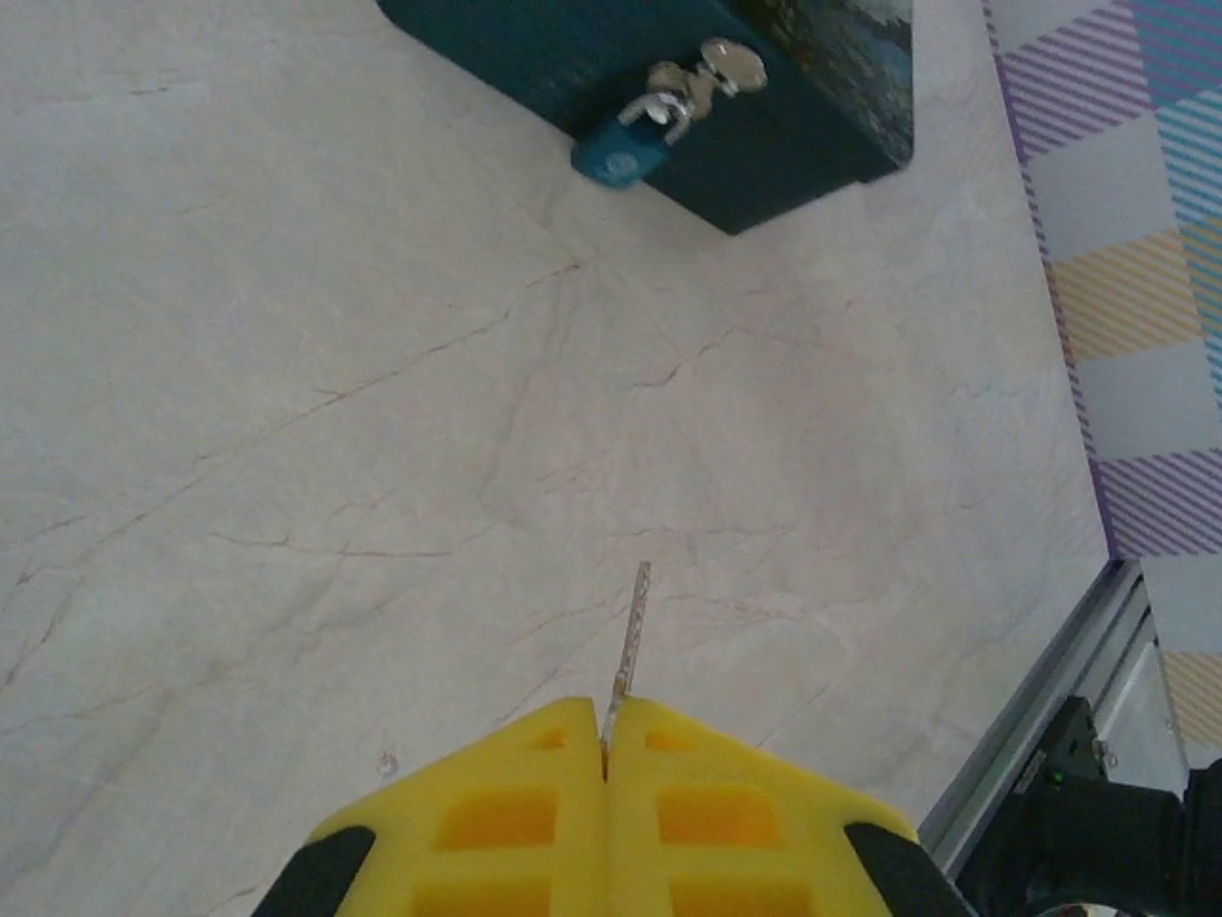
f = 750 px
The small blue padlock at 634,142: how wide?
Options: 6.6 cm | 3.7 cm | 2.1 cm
2.1 cm
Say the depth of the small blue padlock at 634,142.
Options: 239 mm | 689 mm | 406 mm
239 mm
